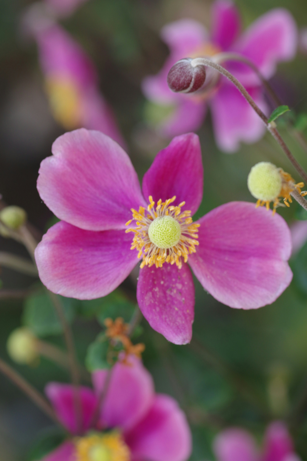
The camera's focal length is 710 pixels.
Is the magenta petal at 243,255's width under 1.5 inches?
yep

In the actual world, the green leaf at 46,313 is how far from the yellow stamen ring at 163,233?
2.4 inches

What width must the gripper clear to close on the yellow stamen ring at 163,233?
0.7 inches

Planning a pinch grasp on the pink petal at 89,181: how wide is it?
0.9 inches

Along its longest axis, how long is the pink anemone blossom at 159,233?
2.6 inches

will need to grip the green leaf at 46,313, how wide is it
0.6 inches

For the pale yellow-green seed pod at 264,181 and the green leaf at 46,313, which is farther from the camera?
the green leaf

